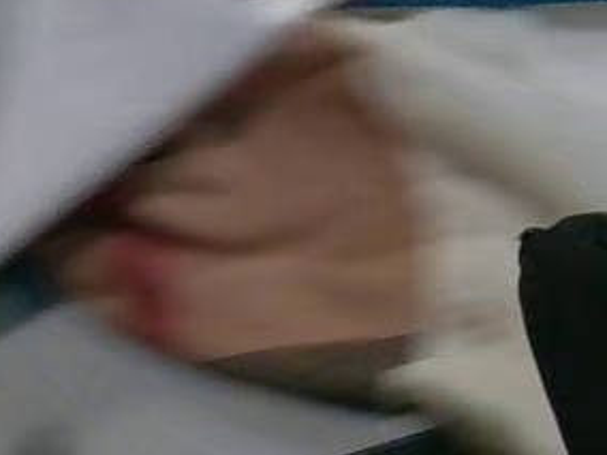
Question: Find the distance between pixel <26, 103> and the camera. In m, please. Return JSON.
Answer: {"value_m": 0.179}

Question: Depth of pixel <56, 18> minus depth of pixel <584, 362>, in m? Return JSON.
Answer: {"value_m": 0.090}

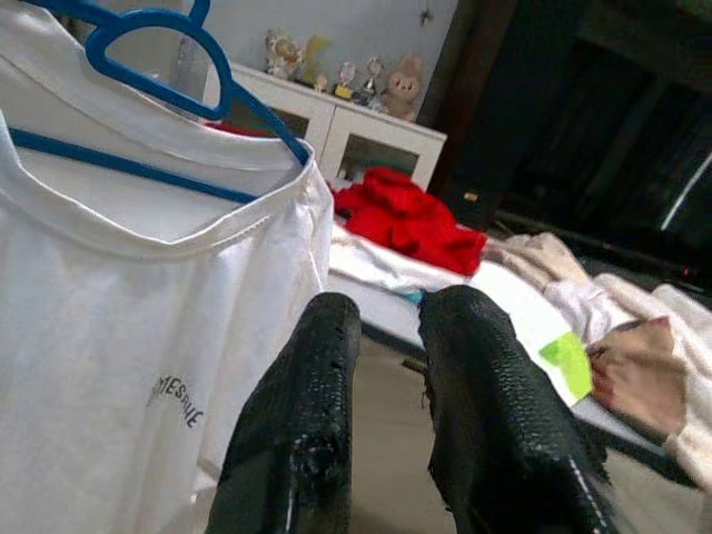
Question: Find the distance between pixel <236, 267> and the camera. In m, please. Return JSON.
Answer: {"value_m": 0.295}

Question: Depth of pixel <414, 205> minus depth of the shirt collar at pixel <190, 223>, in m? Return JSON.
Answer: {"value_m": 0.441}

